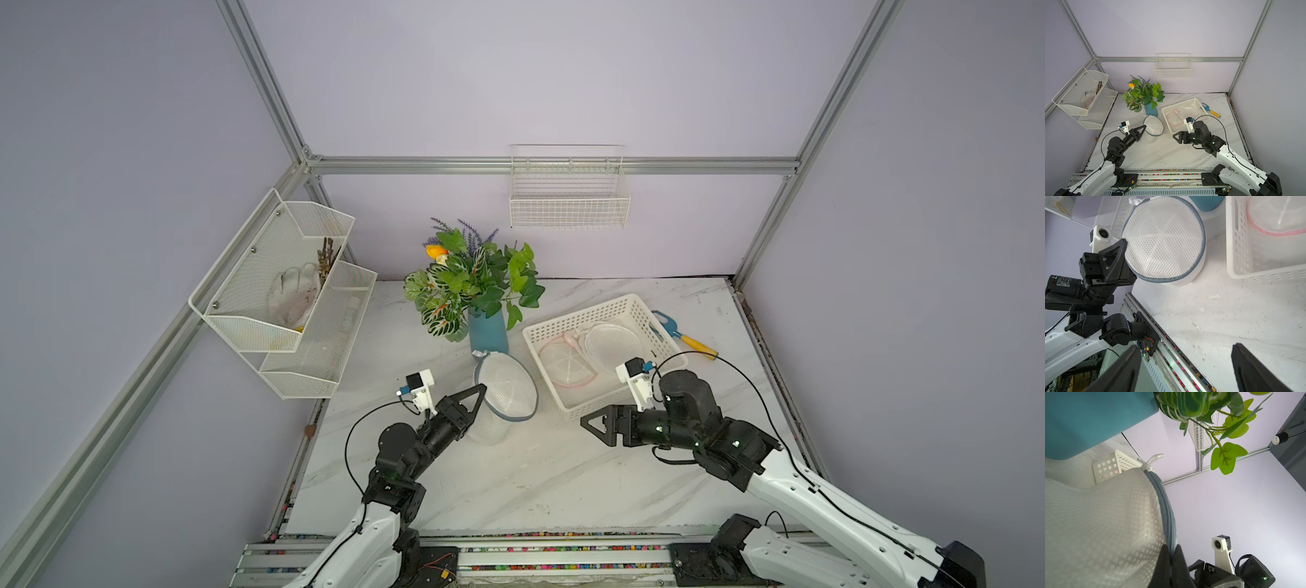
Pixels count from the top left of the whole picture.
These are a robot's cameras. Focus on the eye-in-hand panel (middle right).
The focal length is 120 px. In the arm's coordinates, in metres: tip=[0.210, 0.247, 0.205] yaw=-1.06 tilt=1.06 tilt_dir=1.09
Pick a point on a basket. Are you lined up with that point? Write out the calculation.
Basket: pixel (1231, 231)
Where the gripper would land if lowered vertically: (1258, 339)
Error right in the picture: about 0.011 m (as if seen from straight overhead; perspective puts the point's pixel left of the landing spot)
Error up in the picture: about 0.166 m
Picture right, in the arm's axes = (cos(yaw), sin(yaw)) = (cos(-1.06), sin(-1.06)) = (0.489, -0.872)
Picture up, in the arm's axes = (-sin(yaw), cos(yaw)) = (0.872, 0.489)
Move = error right * picture right + error up * picture up = 0.011 * (0.489, -0.872) + 0.166 * (0.872, 0.489) = (0.150, 0.072) m
Goal = tip + move = (0.210, 0.247) + (0.150, 0.072) = (0.360, 0.319) m
Length of the move = sqrt(0.150^2 + 0.072^2) = 0.166 m
Lined up (within 0.02 m)? 0.166 >= 0.02, so no
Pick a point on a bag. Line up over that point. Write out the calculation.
Bag: pixel (1163, 237)
Where the gripper would land if lowered vertically: (1258, 339)
Error right in the picture: about -0.082 m
Error up in the picture: about 0.162 m
Picture right, in the arm's axes = (cos(yaw), sin(yaw)) = (cos(-1.06), sin(-1.06)) = (0.489, -0.872)
Picture up, in the arm's axes = (-sin(yaw), cos(yaw)) = (0.872, 0.489)
Move = error right * picture right + error up * picture up = -0.082 * (0.489, -0.872) + 0.162 * (0.872, 0.489) = (0.101, 0.151) m
Goal = tip + move = (0.210, 0.247) + (0.101, 0.151) = (0.311, 0.398) m
Length of the move = sqrt(0.101^2 + 0.151^2) = 0.182 m
Lined up to begin with (within 0.02 m)? 0.182 >= 0.02, so no
